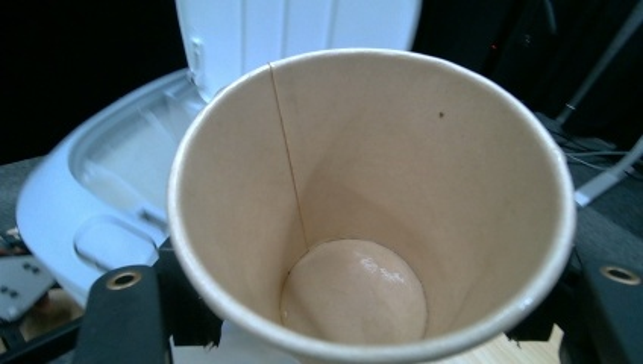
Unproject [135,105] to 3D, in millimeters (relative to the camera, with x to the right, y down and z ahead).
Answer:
(-135, -56, 239)

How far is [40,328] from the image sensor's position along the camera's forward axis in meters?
0.306

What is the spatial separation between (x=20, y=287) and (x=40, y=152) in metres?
1.236

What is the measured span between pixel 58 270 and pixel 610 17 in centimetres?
223.4

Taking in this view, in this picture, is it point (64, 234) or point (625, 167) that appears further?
point (625, 167)

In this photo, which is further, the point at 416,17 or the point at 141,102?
the point at 141,102

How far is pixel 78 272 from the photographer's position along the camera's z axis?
14.5 centimetres

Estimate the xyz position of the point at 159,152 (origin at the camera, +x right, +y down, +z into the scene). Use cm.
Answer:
(-13.0, -2.4, 26.5)

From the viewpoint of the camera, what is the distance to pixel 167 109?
0.262m

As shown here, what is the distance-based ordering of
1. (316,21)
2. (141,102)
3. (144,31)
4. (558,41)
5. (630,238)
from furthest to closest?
(558,41) → (630,238) → (144,31) → (141,102) → (316,21)

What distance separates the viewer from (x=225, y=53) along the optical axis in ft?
0.815

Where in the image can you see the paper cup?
(372, 205)

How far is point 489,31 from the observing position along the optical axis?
142.2 cm

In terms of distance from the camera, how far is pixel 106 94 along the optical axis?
1224 mm

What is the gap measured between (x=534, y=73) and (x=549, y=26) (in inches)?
12.51

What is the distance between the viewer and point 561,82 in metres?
1.843

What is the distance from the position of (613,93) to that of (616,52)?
8.14 inches

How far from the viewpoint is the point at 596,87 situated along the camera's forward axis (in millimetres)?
1709
